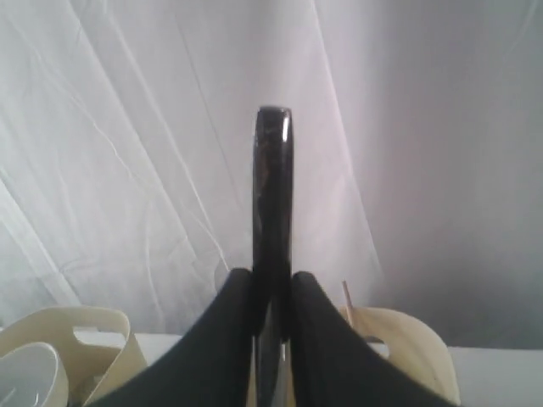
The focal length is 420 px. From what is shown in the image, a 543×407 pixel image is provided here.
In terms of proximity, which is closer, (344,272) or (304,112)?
(304,112)

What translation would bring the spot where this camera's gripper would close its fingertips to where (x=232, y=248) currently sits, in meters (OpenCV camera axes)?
(-0.051, 0.056, 0.459)

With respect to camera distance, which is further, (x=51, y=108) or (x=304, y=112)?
(x=51, y=108)

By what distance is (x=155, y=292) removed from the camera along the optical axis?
0.666 m

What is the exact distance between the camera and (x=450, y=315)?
1.740ft

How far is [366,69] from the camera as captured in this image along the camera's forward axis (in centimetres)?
41.4

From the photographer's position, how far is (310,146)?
47.3 cm

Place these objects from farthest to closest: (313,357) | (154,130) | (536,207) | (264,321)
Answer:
(154,130) > (536,207) > (264,321) > (313,357)

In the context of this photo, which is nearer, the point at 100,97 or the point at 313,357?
the point at 313,357

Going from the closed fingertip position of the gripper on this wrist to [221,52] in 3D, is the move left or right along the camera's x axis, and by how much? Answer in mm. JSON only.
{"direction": "left", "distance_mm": 52}

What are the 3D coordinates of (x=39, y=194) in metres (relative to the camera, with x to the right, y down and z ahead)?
(-0.347, 0.014, 0.635)

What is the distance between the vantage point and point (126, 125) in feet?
1.734

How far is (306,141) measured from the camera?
472 millimetres

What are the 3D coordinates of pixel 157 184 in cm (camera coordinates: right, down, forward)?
(-15.1, -0.1, 56.0)

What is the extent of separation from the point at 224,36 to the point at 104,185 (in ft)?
0.926

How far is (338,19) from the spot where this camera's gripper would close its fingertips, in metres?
0.343

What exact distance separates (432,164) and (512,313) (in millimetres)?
220

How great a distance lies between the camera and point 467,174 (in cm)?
43.8

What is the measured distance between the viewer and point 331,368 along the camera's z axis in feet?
0.214

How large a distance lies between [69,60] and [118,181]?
164 mm

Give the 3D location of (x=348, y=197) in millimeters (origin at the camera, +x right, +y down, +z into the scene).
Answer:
(92, 14, 491)

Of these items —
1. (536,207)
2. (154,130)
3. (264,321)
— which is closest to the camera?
(264,321)

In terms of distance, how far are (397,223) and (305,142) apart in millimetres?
144

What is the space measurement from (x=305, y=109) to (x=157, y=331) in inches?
18.54

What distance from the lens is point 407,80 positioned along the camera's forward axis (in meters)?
0.408

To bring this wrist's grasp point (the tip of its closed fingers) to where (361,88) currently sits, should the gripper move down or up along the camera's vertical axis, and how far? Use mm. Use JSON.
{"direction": "up", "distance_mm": 130}

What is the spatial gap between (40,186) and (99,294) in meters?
0.207
